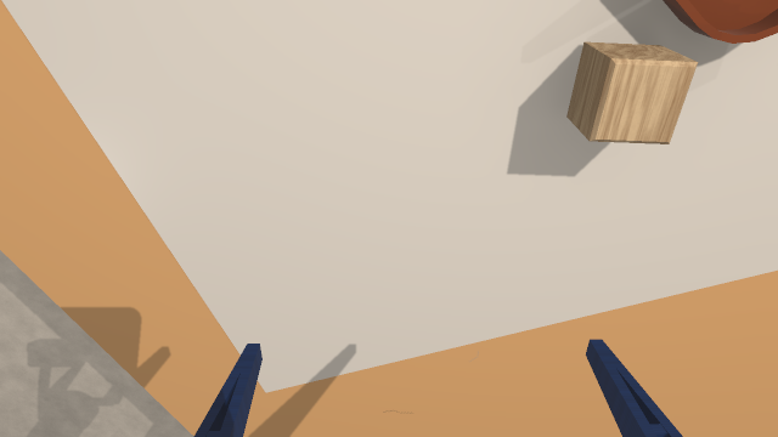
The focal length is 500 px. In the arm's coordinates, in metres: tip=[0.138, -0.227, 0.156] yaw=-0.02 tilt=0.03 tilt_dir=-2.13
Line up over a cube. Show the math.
Cube: at (629, 92)
Where the gripper would land: (410, 188)
Offset right in the picture ≈ 0.061 m
Offset up in the picture ≈ 0.043 m
Picture right, in the arm's axes = (cos(yaw), sin(yaw)) = (cos(-0.02), sin(-0.02)) = (1.000, -0.020)
Picture up, in the arm's axes = (-sin(yaw), cos(yaw)) = (0.020, 1.000)
Move = offset right * picture right + offset up * picture up = 0.061 * (1.000, -0.020) + 0.043 * (0.020, 1.000) = (0.062, 0.042) m
Target = tip + move = (0.138, -0.227) + (0.062, 0.042) = (0.200, -0.185) m
Distance to move = sqrt(0.062^2 + 0.042^2) = 0.075 m
Already lined up (within 0.02 m)? 0.075 >= 0.02, so no
